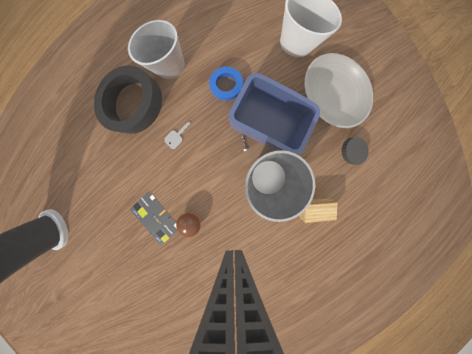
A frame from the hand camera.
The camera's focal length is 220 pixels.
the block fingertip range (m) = 0.254
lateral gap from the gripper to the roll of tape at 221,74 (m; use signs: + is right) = -0.016
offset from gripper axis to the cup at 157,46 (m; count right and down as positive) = (-0.119, -0.146)
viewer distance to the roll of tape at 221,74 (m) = 0.329
